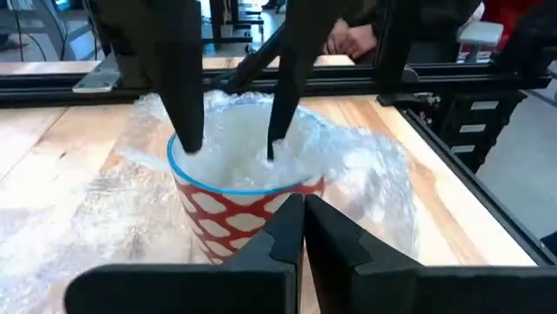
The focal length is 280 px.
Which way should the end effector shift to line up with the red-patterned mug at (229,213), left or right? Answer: left
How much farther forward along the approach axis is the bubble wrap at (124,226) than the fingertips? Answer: approx. 9.6 centimeters
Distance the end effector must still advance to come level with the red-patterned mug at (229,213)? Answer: approx. 2.8 centimeters
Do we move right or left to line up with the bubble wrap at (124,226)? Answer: left
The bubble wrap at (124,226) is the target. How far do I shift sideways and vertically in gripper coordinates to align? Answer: left 13.6 centimeters, down 7.2 centimeters
